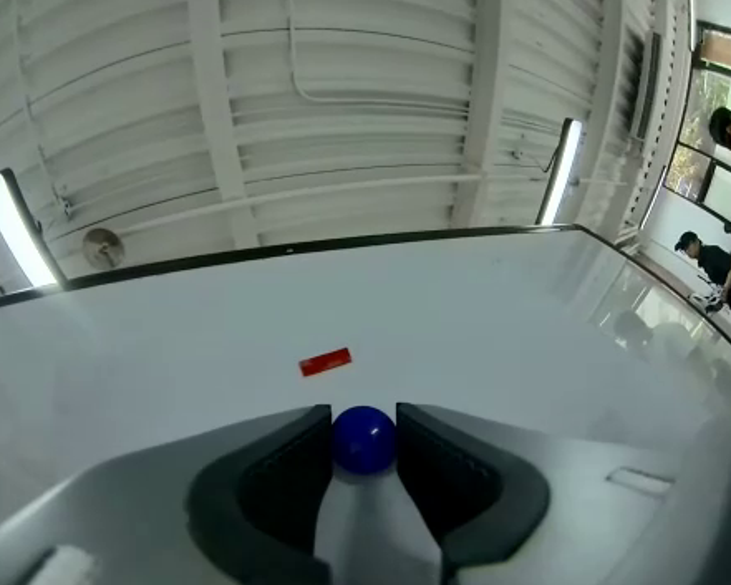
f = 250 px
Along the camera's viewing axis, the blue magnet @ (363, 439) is 9.0 cm out.
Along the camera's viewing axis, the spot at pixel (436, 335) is 15.2 cm out.
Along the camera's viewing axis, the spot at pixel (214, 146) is 89.2 cm out.
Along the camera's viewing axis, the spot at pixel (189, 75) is 75.8 cm out.
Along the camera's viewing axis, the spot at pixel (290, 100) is 100.3 cm out.
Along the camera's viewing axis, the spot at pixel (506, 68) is 105.6 cm out.
